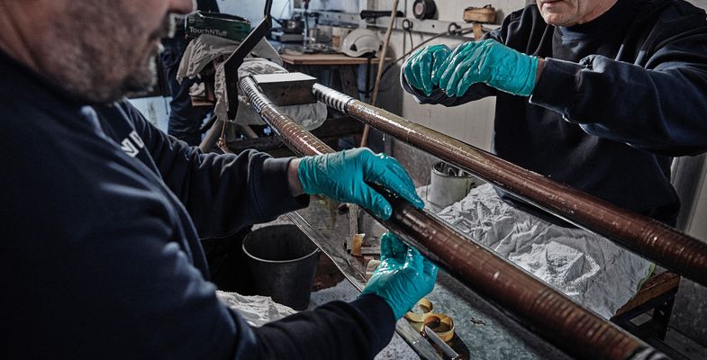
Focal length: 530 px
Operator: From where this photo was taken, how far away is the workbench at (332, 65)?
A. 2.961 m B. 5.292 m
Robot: A.
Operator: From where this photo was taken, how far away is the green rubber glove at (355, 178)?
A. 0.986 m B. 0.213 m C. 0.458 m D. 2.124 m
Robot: A.
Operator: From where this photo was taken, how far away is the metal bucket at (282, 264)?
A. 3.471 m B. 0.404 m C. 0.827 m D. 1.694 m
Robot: D.
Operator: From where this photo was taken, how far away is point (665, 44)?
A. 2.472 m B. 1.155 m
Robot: B.
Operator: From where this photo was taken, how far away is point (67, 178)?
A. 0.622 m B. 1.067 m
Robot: A.
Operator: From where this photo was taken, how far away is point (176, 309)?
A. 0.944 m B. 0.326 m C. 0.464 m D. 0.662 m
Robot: D.
